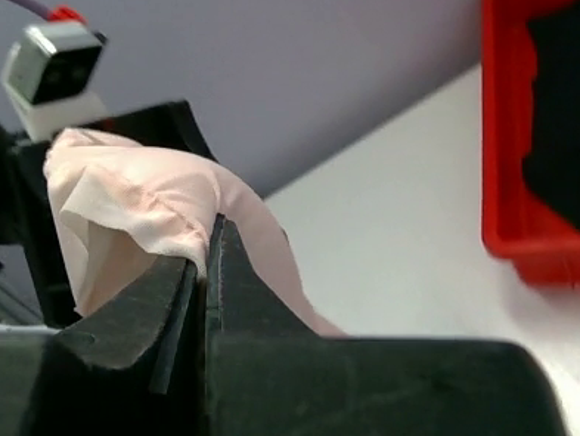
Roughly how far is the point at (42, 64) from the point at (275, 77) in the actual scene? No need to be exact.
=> About 47 centimetres apart.
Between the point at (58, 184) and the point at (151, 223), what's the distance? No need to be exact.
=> Estimated: 4 centimetres.
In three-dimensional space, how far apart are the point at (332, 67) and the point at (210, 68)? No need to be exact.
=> It comes to 16 centimetres.
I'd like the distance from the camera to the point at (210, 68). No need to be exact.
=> I'd say 70 centimetres.
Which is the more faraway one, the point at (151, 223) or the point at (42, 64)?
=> The farther one is the point at (42, 64).
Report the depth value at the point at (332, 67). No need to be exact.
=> Its depth is about 76 centimetres.
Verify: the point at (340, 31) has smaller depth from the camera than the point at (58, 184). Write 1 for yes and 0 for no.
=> 0
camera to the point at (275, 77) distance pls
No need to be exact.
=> Looks like 74 centimetres.
